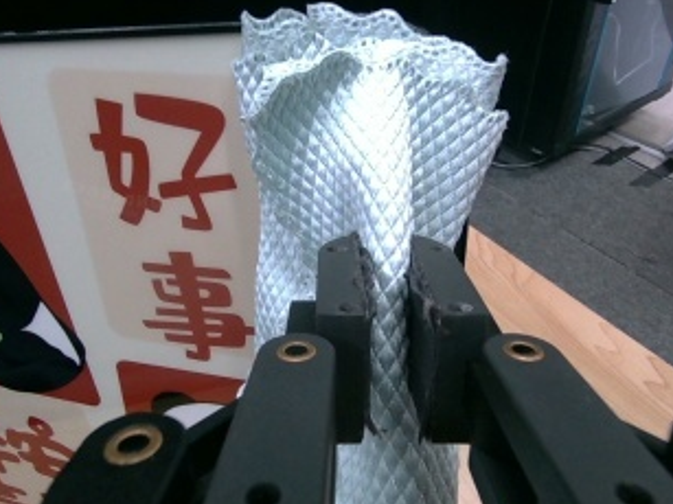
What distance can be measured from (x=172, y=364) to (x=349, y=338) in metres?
0.139

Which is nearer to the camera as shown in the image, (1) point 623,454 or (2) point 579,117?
(1) point 623,454

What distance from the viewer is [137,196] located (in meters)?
0.156

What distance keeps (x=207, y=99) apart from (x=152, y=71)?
0.057ft

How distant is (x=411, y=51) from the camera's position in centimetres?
12.9

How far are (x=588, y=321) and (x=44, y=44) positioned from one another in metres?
0.394

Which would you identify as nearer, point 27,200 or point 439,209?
point 439,209

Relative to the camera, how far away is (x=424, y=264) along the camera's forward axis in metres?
0.088

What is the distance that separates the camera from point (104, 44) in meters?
0.134

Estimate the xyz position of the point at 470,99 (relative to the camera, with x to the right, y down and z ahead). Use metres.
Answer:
(0.034, -0.039, 0.121)

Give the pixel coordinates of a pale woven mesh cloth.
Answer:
[373,154]

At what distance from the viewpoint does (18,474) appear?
0.885 ft

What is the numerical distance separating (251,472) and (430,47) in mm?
119

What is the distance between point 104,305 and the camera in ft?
0.606

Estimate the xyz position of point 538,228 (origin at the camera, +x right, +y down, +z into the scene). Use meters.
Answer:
(0.571, -0.065, 1.338)

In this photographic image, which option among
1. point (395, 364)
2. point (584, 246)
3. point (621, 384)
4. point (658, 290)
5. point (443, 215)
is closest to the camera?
point (395, 364)

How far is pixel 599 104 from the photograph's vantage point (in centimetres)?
148.2

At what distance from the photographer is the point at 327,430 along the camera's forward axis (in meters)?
0.056
